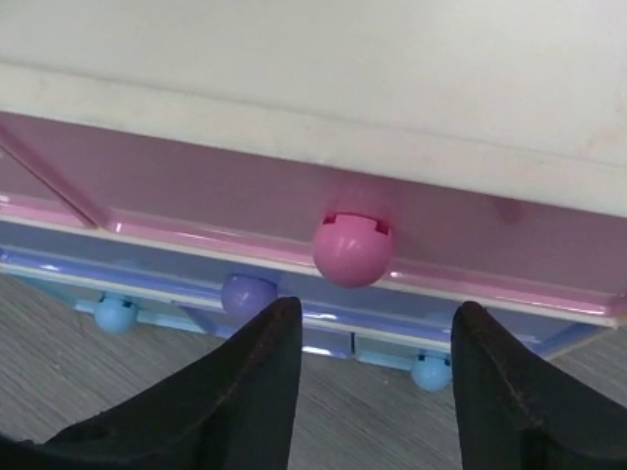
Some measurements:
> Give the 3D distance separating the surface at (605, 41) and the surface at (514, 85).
2.1 centimetres
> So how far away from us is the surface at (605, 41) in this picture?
12.0 centimetres
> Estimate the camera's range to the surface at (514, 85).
11.8 centimetres
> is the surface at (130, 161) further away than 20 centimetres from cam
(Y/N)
N
